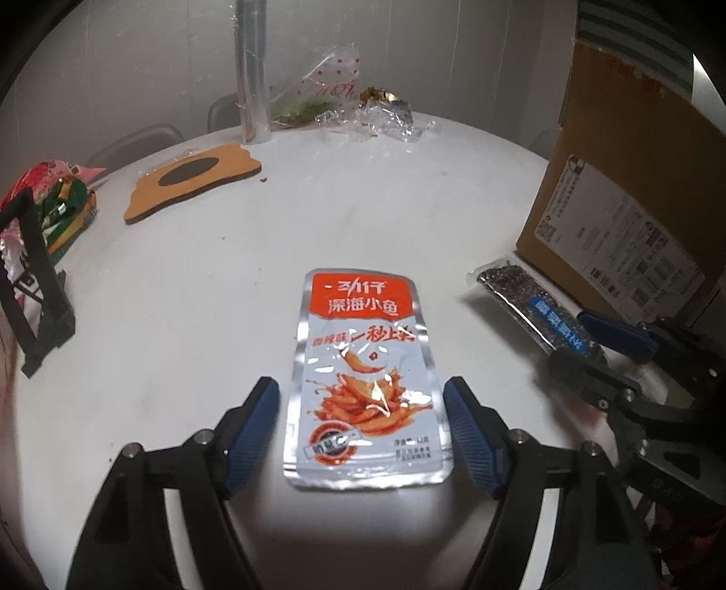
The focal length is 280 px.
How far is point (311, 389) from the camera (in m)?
0.122
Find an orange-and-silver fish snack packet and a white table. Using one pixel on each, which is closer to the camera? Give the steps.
Orange-and-silver fish snack packet: at (365, 386), depth ≈ 12.3 cm
White table: at (204, 272), depth ≈ 17.8 cm
Compare the depths: 12.3 < 17.8
Closer: orange-and-silver fish snack packet
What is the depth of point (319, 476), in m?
0.098
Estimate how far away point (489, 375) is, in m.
0.134
